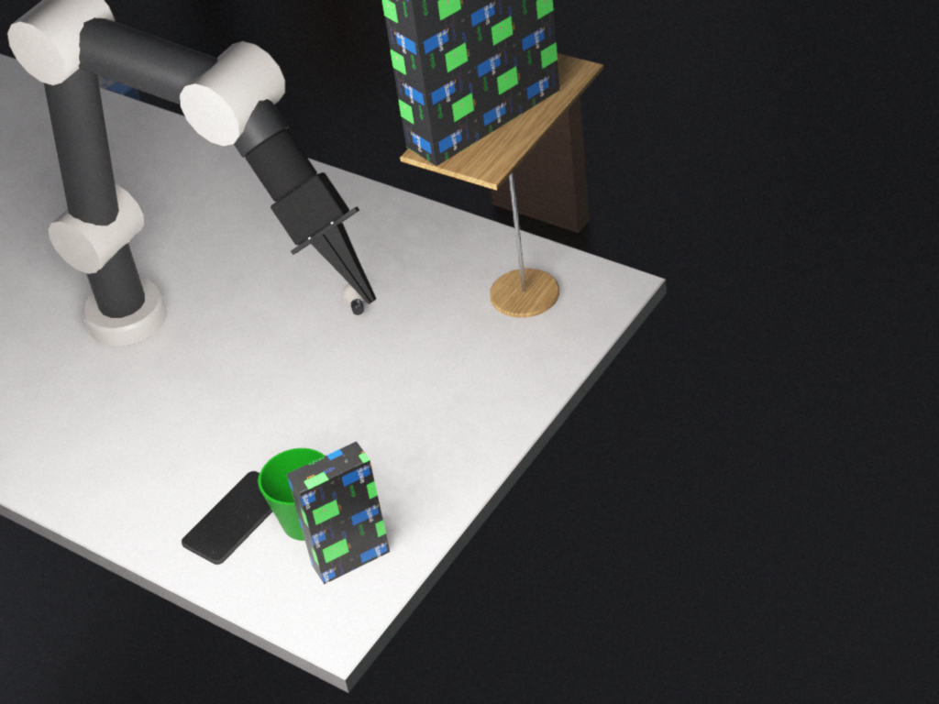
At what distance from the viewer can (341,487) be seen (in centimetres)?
195.5

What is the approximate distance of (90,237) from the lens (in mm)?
2247

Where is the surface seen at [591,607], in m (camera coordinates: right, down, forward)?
(0.220, 0.463, 3.094)

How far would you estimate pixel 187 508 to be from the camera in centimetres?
215.5

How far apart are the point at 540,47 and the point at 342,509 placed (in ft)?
2.030

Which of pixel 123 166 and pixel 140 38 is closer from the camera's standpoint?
pixel 140 38

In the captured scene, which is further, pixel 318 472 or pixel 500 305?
pixel 500 305

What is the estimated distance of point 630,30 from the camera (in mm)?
4392

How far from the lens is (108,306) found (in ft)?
7.751

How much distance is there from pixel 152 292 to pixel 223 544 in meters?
0.469

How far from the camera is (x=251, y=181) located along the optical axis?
8.614 feet

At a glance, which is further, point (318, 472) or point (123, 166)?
point (123, 166)

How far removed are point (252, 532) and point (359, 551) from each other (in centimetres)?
15.6

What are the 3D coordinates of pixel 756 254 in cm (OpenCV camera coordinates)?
(62.8, -21.3, 372.8)

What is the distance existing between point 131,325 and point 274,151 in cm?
45.7

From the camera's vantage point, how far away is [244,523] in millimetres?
2115

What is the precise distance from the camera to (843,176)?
3.886 meters
